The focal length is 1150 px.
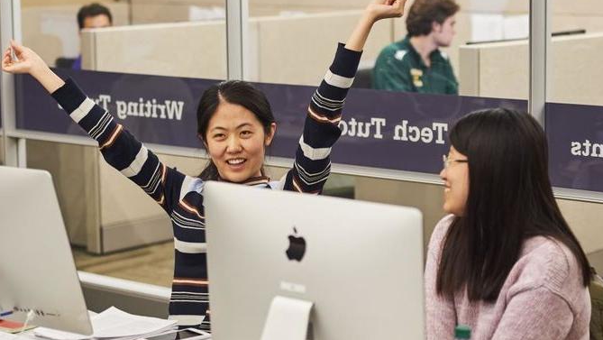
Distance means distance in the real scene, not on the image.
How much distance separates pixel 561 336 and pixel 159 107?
2.56 metres

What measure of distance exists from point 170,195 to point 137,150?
0.47ft

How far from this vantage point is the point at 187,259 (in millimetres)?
2872

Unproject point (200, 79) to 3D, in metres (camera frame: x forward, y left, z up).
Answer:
(4.40, 0.39, 0.34)

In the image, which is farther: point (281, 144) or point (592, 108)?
point (281, 144)

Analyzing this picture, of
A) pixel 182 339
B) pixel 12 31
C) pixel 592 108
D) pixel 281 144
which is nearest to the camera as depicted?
pixel 182 339

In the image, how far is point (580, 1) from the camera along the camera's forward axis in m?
3.86

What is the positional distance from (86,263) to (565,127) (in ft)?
8.88

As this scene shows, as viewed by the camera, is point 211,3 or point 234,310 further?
point 211,3

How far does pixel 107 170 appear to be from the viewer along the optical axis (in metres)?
5.33

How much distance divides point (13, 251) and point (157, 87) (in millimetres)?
2040

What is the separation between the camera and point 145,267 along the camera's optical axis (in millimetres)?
5050

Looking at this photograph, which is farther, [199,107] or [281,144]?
[281,144]

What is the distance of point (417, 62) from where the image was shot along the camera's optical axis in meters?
4.21

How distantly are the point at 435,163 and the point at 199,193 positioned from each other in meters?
1.09

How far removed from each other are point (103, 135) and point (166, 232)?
6.81ft

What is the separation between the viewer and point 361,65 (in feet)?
14.2

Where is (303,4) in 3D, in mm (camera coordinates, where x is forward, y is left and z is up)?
(5450, -9, 780)

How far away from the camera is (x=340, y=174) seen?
4.07m

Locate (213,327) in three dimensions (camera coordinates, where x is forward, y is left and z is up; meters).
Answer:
(2.23, 0.17, -0.31)

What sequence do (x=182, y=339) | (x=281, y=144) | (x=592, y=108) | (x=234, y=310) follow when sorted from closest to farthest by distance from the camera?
(x=234, y=310)
(x=182, y=339)
(x=592, y=108)
(x=281, y=144)

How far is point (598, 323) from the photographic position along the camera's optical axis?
8.09ft

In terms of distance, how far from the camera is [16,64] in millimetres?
2983
